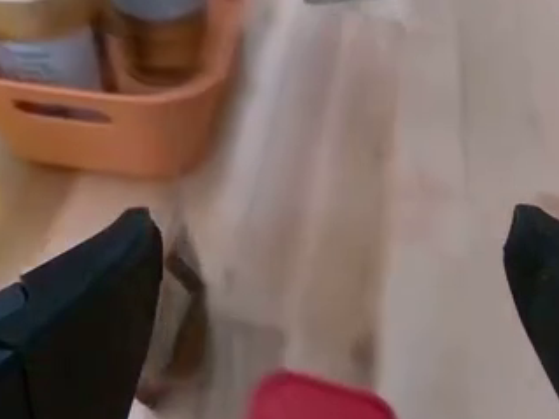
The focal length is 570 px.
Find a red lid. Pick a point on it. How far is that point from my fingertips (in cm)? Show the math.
Where the fingertips would meet: at (333, 238), depth ≈ 11.0 cm
Red lid: at (312, 414), depth ≈ 17.5 cm
Ahead = object depth − fingertip depth = 17.5 − 11.0 = 6.5 cm
Right of the fingertips ≈ 0.0 cm
Down from the fingertips ≈ 6.6 cm
Straight-line distance = √(ahead² + right² + down²) = √(6.5² + 0.0² + 6.6²) = 9.3 cm
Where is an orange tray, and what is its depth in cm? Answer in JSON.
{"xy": [144, 139], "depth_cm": 28.7}
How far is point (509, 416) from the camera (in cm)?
25.8
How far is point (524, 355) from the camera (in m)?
0.278
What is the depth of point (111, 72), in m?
0.308
